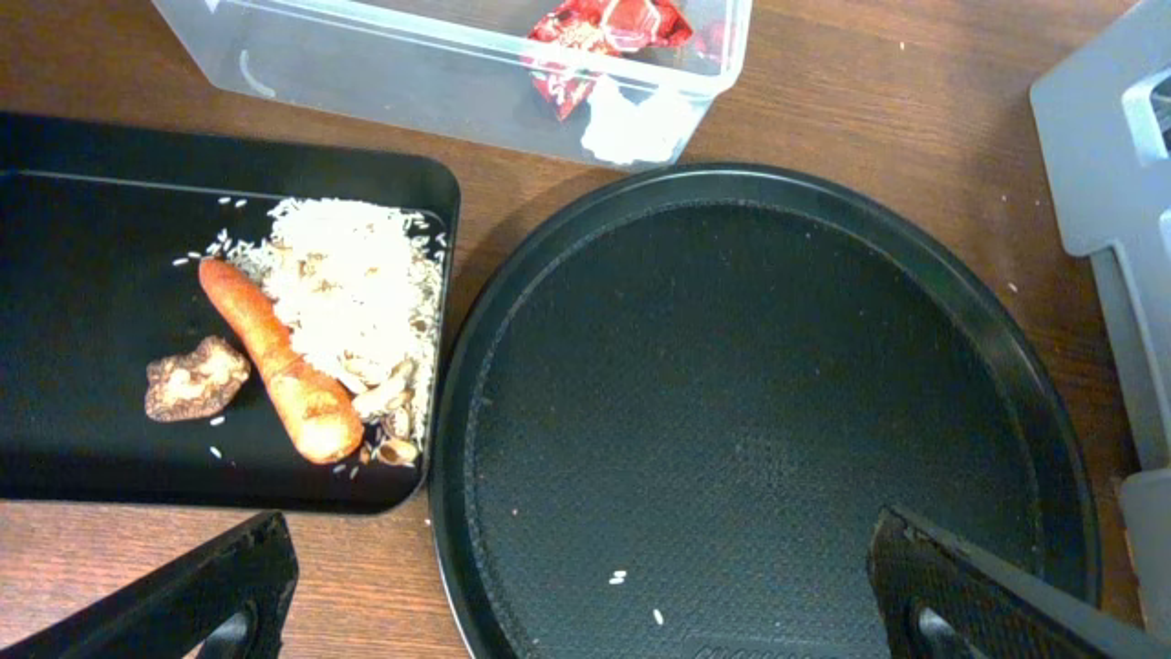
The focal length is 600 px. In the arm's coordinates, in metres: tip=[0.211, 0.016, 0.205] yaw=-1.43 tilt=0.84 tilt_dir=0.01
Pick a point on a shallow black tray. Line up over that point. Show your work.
Shallow black tray: at (745, 372)
Going straight down, the gripper lands at: (523, 556)
Offset right in the picture ≈ 0.123 m
Offset up in the picture ≈ 0.100 m
Picture right, in the arm's axes = (cos(yaw), sin(yaw)) = (cos(-1.43), sin(-1.43)) = (0.140, -0.990)
Picture up, in the arm's axes = (-sin(yaw), cos(yaw)) = (0.990, 0.140)
Move = offset right · picture right + offset up · picture up = 0.123 · (0.140, -0.990) + 0.100 · (0.990, 0.140) = (0.116, -0.108) m
New position = tip + move = (0.211, 0.016) + (0.116, -0.108) = (0.327, -0.092) m
Distance to move = √(0.116² + (-0.108)²) = 0.158 m
Lined up to begin with (within 0.02 m)? 0.158 ≥ 0.02, so no
